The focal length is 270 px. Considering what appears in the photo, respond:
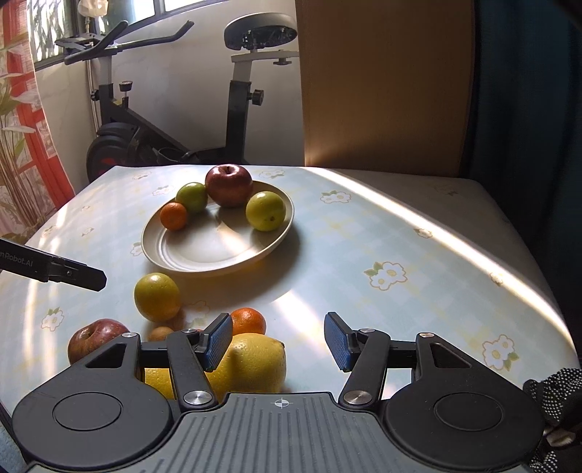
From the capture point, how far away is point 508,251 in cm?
27.3

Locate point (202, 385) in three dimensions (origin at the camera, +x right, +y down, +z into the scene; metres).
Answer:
(-0.020, 0.034, 0.064)

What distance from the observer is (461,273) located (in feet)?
0.847

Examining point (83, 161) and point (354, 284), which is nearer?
point (354, 284)

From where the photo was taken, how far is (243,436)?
1.81 inches

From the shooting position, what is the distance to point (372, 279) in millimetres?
268

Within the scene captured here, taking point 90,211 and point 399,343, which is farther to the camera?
point 90,211

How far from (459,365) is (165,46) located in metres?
1.368

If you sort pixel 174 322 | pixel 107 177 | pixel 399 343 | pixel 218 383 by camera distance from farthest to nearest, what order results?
1. pixel 107 177
2. pixel 174 322
3. pixel 218 383
4. pixel 399 343

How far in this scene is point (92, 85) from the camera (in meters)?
0.986

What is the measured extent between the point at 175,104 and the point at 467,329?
132.3 cm

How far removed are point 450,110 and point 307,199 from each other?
320 millimetres

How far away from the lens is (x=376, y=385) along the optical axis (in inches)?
2.46

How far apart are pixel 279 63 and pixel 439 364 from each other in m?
0.828

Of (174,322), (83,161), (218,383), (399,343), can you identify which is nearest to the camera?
(399,343)

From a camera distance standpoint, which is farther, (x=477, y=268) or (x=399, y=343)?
(x=477, y=268)

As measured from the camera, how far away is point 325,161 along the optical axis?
50.6 cm

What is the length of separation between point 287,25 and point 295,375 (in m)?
0.760

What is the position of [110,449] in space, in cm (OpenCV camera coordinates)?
(-3.3, 3.8, 3.5)

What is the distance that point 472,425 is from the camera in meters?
0.040

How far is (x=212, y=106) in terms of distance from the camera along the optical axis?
1.043m

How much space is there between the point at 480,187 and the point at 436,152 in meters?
0.109

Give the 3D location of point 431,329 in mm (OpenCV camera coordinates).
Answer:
(138, 67, 215)
